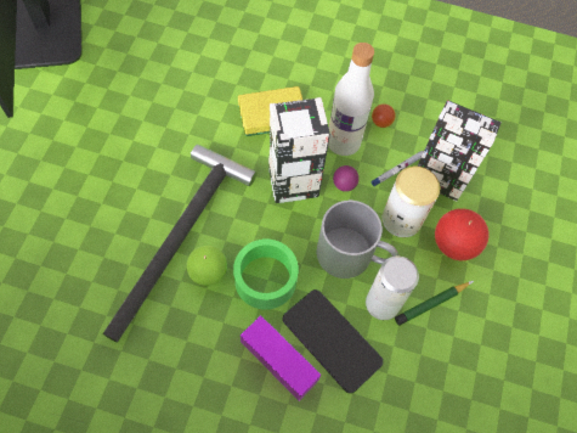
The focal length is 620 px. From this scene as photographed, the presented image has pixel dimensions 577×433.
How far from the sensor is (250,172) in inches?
39.79

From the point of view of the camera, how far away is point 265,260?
972 millimetres

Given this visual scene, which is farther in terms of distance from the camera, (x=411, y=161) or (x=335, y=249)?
(x=411, y=161)

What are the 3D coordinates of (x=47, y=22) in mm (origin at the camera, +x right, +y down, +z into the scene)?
(-436, -351, 1135)

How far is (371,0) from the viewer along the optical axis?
1.221 meters

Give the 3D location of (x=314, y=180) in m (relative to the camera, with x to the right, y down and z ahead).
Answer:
(0.040, -0.056, 0.969)

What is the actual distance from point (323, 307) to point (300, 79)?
43.3cm

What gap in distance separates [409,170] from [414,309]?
209 mm

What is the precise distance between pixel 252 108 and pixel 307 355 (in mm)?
428

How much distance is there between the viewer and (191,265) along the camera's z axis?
35.96 inches

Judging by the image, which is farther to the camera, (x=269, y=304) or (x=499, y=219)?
(x=499, y=219)

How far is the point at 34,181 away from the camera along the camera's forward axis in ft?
3.335

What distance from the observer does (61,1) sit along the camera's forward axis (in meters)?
1.172

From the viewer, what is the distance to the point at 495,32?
3.935 ft

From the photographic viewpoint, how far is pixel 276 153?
89.5 centimetres

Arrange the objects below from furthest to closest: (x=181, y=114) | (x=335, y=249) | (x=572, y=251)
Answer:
1. (x=181, y=114)
2. (x=572, y=251)
3. (x=335, y=249)

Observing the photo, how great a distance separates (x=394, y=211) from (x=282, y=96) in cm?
29.7
